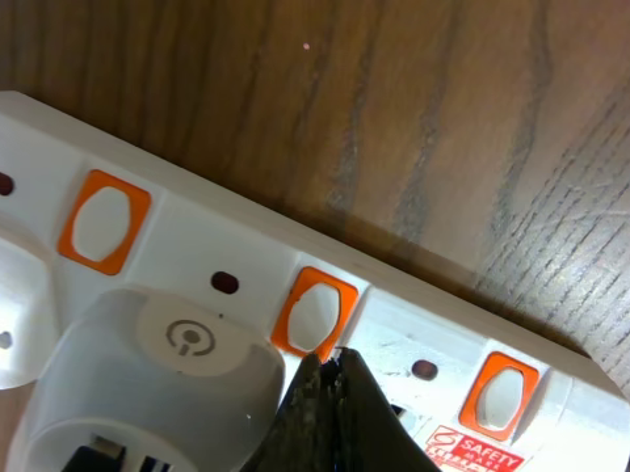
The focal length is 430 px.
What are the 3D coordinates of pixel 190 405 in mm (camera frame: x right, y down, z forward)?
(-21, 29, 74)

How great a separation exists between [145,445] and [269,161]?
7.0 cm

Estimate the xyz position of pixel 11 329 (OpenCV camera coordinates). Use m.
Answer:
(-0.073, 0.023, 0.102)

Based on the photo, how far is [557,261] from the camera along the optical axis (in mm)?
118

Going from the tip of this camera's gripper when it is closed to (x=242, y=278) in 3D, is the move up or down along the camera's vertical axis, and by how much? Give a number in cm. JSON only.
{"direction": "up", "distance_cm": 2.4}

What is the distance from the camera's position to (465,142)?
4.23 inches

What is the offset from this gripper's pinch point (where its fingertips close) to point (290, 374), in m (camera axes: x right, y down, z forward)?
(-0.007, 0.000, 0.011)

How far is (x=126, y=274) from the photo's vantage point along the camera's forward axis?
0.326 feet

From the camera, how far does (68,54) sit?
0.106 meters

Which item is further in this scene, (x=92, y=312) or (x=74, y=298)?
(x=74, y=298)

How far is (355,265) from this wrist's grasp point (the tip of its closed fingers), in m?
0.032

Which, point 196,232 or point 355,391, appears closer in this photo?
point 355,391

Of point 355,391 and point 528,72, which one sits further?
point 528,72

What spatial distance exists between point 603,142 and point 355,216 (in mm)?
65

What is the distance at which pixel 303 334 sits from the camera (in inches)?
4.11

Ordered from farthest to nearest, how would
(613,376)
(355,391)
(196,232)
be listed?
(613,376)
(196,232)
(355,391)

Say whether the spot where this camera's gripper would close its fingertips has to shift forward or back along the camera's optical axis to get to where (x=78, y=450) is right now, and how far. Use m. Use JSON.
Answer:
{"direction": "back", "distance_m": 0.023}

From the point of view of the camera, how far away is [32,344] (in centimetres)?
10.5

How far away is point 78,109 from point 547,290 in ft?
0.455

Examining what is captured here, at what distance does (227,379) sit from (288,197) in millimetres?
54

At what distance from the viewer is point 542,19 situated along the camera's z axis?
9.6 centimetres

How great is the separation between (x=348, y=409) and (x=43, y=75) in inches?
4.28

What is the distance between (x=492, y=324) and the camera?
11.7 centimetres

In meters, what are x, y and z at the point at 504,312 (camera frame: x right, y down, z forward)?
(0.057, 0.023, 0.126)

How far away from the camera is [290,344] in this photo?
10.5cm

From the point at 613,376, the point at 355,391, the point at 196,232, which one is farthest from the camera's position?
the point at 613,376

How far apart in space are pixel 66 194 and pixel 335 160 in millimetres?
64
